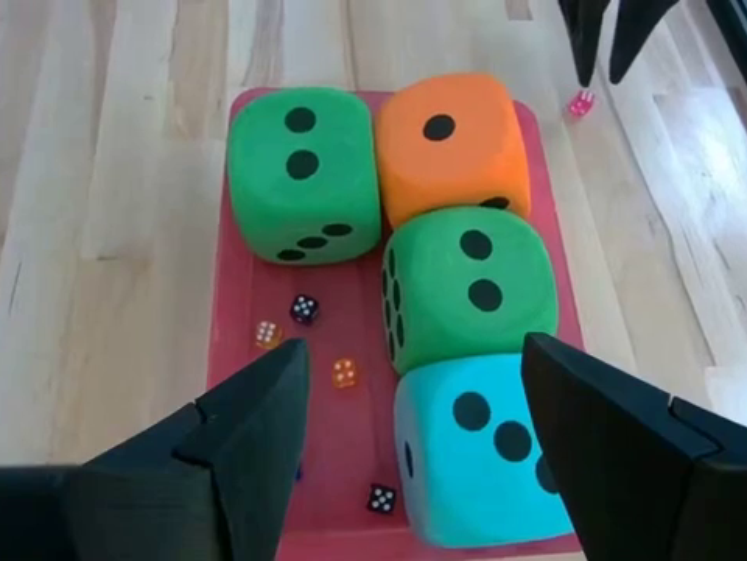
Input: Tracing a straight line with your finger from the green die at (299, 172) toward the orange die at (452, 144), do you move left or right?
Output: right
Input: In the camera's view, which direction should the gripper travel to reach the green die at (299, 172), right or left?
Output: left
